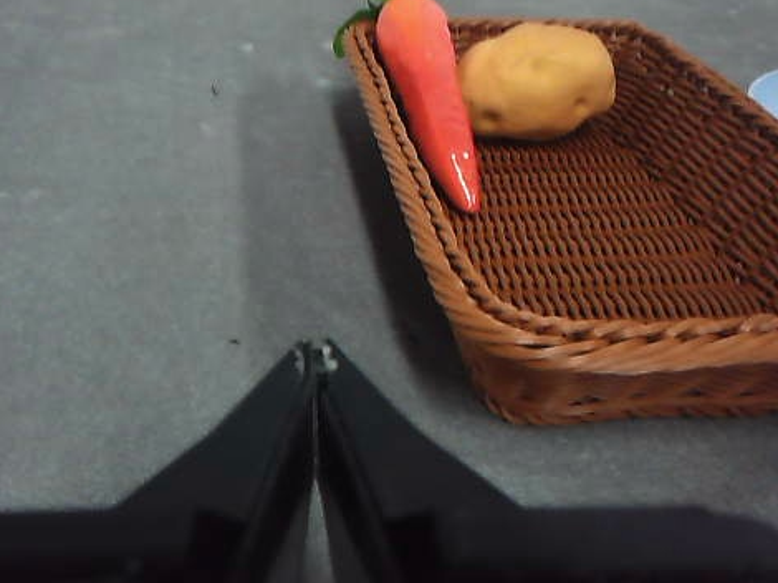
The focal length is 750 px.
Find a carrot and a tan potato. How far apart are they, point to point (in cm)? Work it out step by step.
Carrot: pixel (414, 45), depth: about 40.6 cm
Tan potato: pixel (532, 80), depth: about 40.0 cm
Gap in the image plane: about 6.5 cm
Depth gap = 40.6 - 40.0 = 0.6 cm
Total distance = sqrt(gap in the image plane^2 + depth gap^2) = sqrt(6.5^2 + 0.6^2) = 6.5 cm
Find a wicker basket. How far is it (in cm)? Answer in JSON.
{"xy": [639, 270], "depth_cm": 33.9}
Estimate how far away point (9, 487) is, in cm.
24.2
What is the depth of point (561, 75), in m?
0.40
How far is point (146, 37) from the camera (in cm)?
57.7
